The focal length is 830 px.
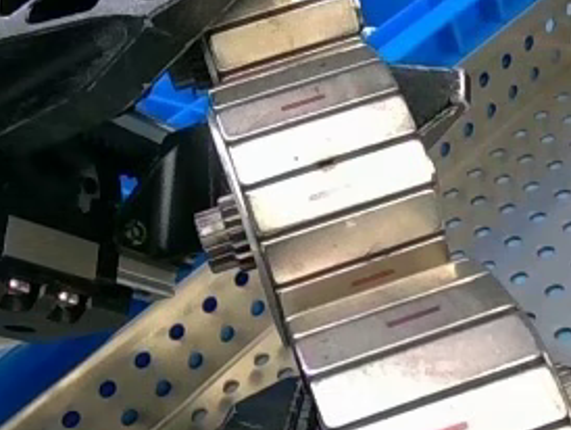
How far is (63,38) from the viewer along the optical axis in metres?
0.107

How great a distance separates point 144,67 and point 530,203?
0.745 ft

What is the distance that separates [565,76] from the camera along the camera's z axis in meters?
0.373

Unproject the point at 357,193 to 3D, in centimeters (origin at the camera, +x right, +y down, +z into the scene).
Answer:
(0.9, -0.2, 9.7)

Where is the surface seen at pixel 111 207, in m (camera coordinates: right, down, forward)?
(-0.034, -0.001, 0.166)

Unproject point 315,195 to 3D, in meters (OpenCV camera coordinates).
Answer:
(0.004, -0.002, 0.097)

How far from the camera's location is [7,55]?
0.112m

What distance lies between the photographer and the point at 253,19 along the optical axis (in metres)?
0.107

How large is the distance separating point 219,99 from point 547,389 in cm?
5.2

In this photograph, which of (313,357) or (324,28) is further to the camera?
(324,28)

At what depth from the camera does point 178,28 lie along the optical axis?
10.4 cm

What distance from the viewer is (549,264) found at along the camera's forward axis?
27.5cm

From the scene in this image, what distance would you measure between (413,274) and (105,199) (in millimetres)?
85

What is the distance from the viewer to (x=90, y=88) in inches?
4.33

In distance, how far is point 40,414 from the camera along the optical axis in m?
0.255

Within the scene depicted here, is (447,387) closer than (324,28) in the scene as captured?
Yes

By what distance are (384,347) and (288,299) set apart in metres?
0.016

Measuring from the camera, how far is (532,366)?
79mm
